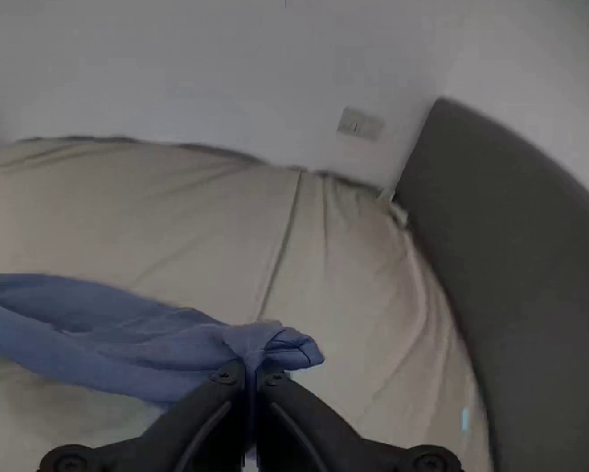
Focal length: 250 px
1. Estimate depth: the surface at (430, 400).
a: 409 mm
b: 749 mm
a
2. What is the distance between the camera and the surface at (46, 200)?
a: 494 mm
b: 2390 mm
c: 1087 mm
d: 225 mm
a
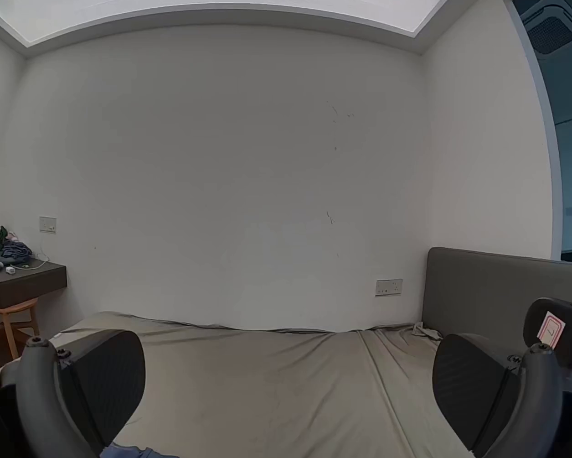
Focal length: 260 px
3. Estimate depth: the surface at (497, 52).
a: 771 mm
b: 1094 mm
a
4. What is the distance between the camera and the surface at (162, 420)?
a: 1182 mm
b: 2382 mm
c: 586 mm
d: 291 mm
c
